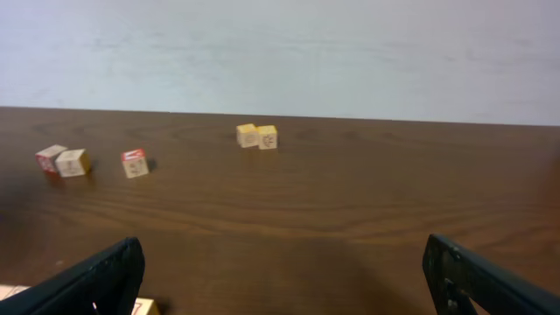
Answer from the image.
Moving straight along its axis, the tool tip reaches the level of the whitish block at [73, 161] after 11.2 inches.
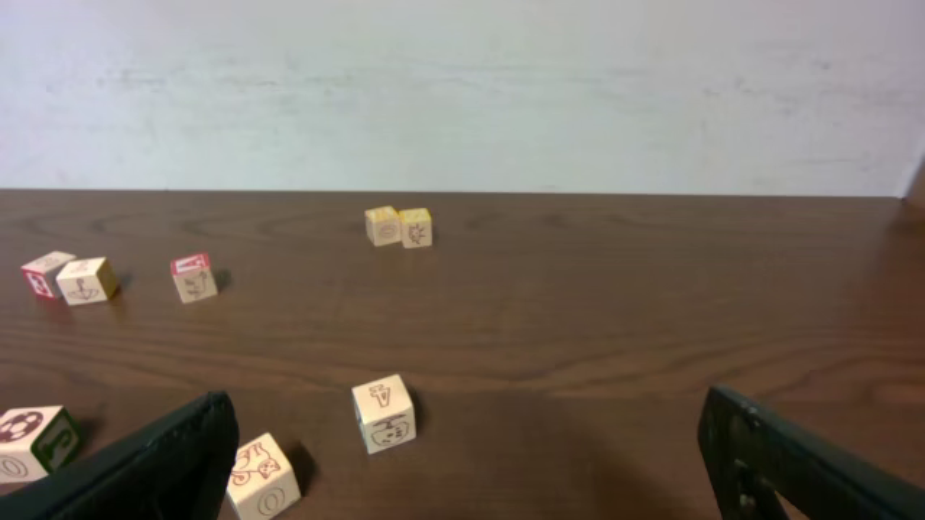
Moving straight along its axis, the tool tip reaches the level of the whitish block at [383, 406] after 5.6 inches.
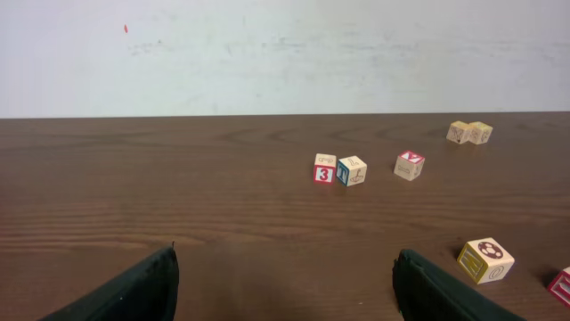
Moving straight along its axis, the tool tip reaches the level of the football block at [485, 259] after 5.2 inches.
